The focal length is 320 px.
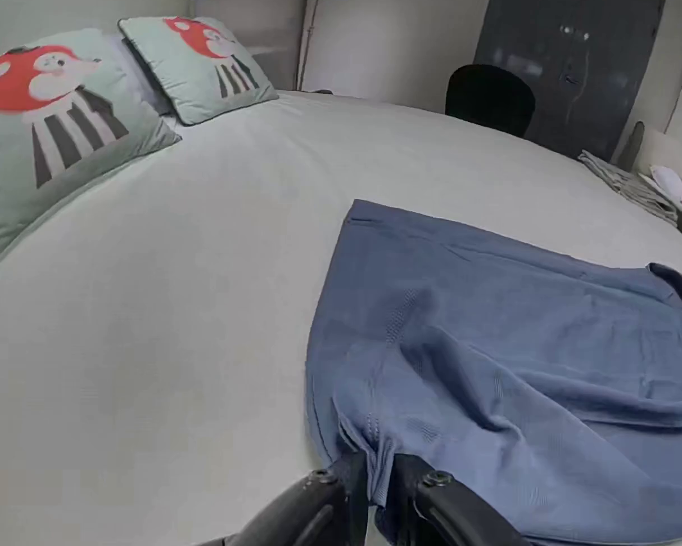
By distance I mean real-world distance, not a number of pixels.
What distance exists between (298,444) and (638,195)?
1154mm

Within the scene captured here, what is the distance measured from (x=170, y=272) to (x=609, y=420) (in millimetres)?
358

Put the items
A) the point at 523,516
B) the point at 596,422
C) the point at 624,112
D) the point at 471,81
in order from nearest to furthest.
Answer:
the point at 523,516, the point at 596,422, the point at 471,81, the point at 624,112

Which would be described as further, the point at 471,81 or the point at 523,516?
the point at 471,81

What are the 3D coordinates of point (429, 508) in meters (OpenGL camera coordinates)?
(0.021, -0.058, -0.063)

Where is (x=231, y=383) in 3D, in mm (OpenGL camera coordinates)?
(-66, -62, -176)

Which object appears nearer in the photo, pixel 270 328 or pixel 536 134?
pixel 270 328

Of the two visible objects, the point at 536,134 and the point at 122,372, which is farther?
the point at 536,134

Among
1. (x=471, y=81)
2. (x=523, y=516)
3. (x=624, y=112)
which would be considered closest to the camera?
(x=523, y=516)

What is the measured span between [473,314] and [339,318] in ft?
0.328

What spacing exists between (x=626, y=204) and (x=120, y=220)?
3.633 feet

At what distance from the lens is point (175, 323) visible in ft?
0.679

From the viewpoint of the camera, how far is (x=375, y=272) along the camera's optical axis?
25.7 cm

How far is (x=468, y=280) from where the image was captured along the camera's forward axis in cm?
25.5

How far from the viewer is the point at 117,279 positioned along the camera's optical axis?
9.45 inches

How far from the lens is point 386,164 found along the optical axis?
48.0 cm

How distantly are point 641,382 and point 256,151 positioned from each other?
575 mm

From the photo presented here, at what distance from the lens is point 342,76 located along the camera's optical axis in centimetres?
227.3

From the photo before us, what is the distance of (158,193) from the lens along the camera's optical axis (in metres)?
0.366

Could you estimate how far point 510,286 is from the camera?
253 millimetres

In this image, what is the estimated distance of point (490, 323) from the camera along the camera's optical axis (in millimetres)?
217

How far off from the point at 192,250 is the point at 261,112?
0.628m

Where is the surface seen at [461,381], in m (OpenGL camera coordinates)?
(0.070, -0.063, -0.168)
